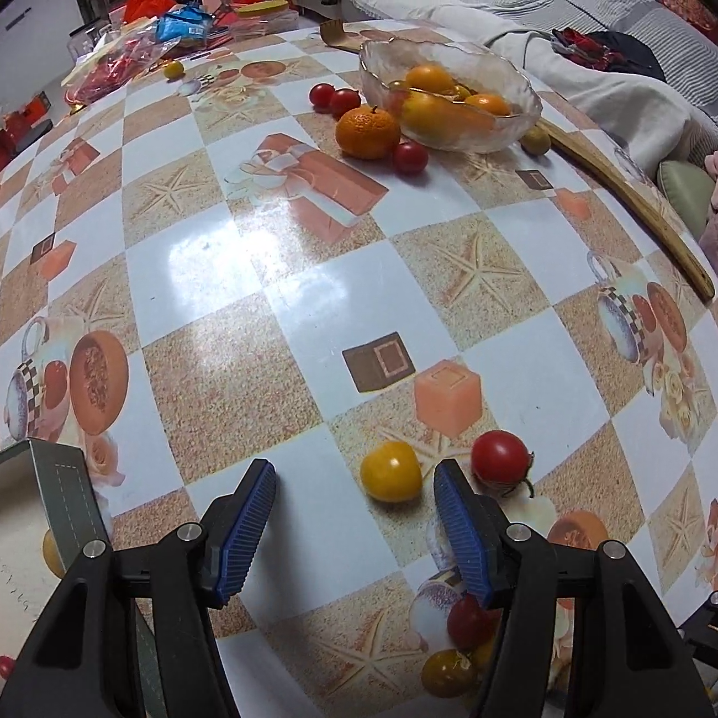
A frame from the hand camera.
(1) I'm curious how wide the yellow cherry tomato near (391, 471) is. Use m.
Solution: 0.022 metres
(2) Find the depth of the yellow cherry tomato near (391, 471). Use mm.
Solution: 115 millimetres
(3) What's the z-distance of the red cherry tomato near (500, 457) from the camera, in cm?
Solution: 11.3 centimetres
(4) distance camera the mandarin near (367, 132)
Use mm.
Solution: 150 millimetres
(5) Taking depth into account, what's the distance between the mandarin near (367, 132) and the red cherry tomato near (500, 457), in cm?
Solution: 17.3 centimetres
